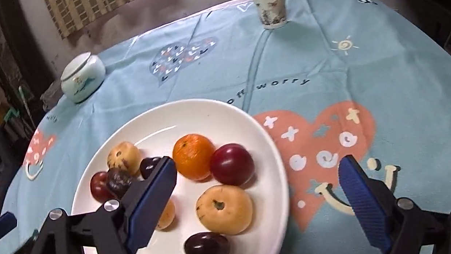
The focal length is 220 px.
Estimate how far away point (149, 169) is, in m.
0.205
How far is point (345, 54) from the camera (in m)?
0.304
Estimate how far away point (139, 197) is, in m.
0.074
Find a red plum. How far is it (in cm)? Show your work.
Position in the image: (232, 164)
Edges: (220, 147), (244, 184)
Size in the image = √((244 − 220)² + (184 − 147)²) = 44 px
Physical size ≈ 3.8 cm
Distance from the camera = focal length × physical size / size in the image = 220 × 3.8 / 44 = 19.0 cm
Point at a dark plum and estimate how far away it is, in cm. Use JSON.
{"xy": [208, 249], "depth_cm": 13.0}
